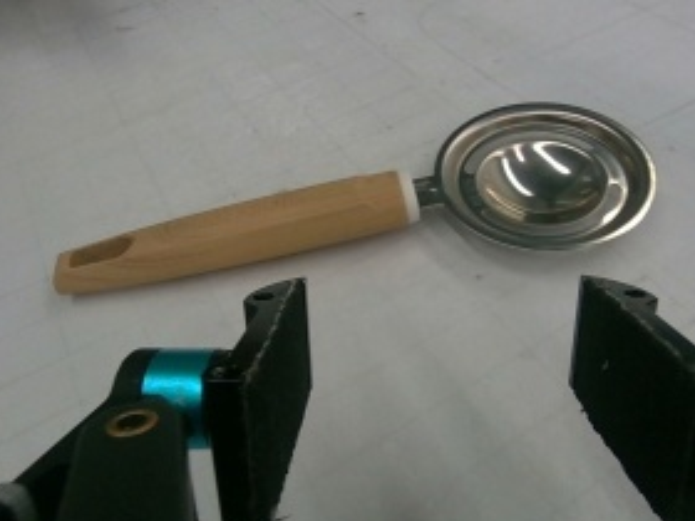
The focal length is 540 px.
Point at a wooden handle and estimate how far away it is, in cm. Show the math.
Location: (301, 219)
Opposite edges: (55, 276), (413, 194)
Span in the image = √((413 − 55)² + (276 − 194)²) = 367 px
Physical span ≈ 12.1 cm
Distance = focal length × physical span / span in the image = 540 × 12.1 / 367 = 17.8 cm
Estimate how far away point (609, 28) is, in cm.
26.2
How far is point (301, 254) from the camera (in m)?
0.186
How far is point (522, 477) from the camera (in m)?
0.132
